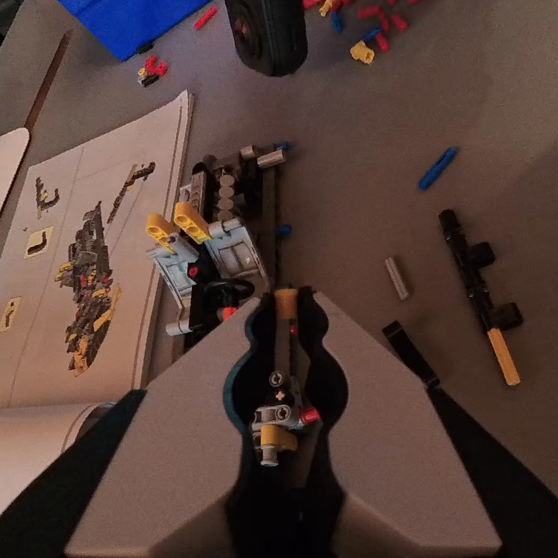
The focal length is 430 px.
### Find the distance between the spot at [458, 352] and the camera. Round it. Spell it out.
eighteen centimetres

### Which is further into the scene, the small grey-yellow subassembly at [278, 416] or the spot at [419, 0]?
the spot at [419, 0]

### How far away does the spot at [290, 24] sit from the point where this was shot? Round it. Spell it out.
twenty-four centimetres

### What's the z-distance of the spot at [333, 488] from the camera? Round it. Spell it out.
seven centimetres

### How far is the spot at [475, 201] from where the picture was taken? Round it. Spell it out.
twenty-one centimetres

### How far from the camera would you say the spot at [350, 63] is? Round it. Spell it out.
thirty centimetres

### What distance separates the spot at [542, 514] from the camera? Round it. Spell it out.
six centimetres

